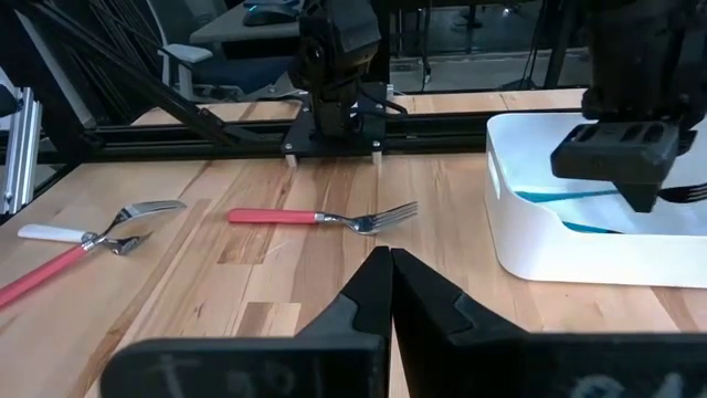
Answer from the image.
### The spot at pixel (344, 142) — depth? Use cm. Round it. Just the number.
43

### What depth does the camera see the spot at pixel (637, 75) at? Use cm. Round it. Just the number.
22

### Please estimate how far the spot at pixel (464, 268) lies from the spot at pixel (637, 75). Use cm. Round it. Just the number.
18

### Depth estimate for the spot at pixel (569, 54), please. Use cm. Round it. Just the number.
297

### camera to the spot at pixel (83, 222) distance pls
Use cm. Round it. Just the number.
39

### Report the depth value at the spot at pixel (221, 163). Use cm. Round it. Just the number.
47

